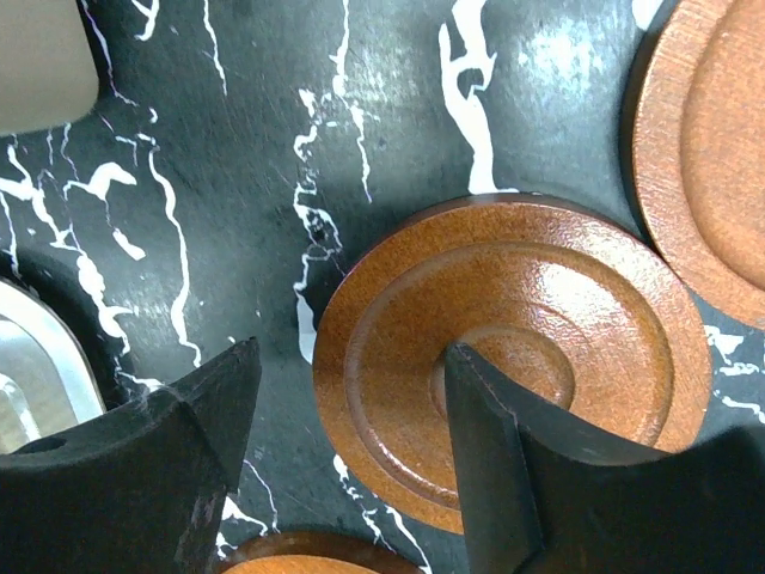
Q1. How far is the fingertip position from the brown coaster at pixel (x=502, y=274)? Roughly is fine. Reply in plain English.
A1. The Euclidean distance from the gripper fingertips to the brown coaster at pixel (x=502, y=274) is 0.05 meters.

